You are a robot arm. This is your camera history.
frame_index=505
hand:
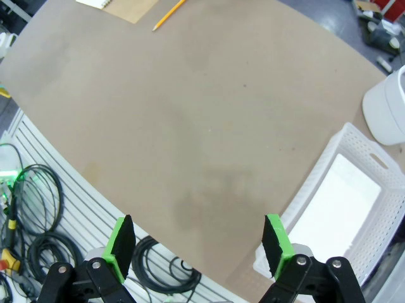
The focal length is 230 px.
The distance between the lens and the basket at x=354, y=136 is 13.3 in.
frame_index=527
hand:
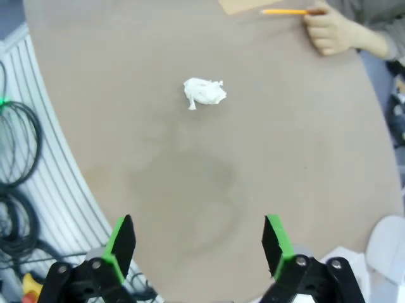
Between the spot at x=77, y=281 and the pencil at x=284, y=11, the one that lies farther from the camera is the pencil at x=284, y=11.
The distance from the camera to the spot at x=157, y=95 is 13.8 in.
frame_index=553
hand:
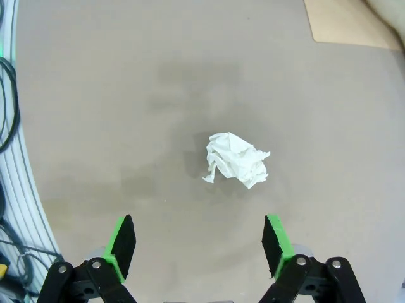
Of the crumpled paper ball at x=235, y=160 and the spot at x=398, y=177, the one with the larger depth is the spot at x=398, y=177.
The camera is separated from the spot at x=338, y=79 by 8.6 in.
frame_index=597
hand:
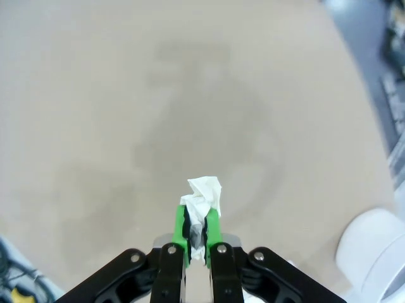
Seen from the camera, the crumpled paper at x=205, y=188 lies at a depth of 5.5 in.
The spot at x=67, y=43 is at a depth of 8.3 in.
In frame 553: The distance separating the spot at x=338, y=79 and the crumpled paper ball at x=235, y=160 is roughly 6.1 in.
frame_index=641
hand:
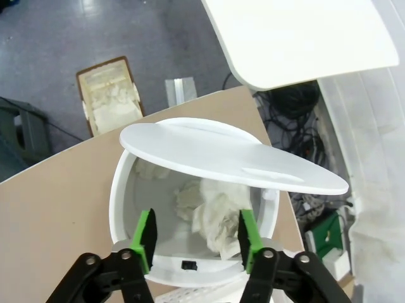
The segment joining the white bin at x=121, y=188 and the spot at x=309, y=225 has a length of 53.8 in.
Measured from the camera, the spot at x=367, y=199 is 47.8 in away.
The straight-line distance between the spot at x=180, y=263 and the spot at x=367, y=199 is 59.8 in.
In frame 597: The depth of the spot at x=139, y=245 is 11.6 in.
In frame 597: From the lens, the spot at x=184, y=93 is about 9.6 in away.
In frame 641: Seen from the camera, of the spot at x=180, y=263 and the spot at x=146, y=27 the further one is the spot at x=146, y=27.
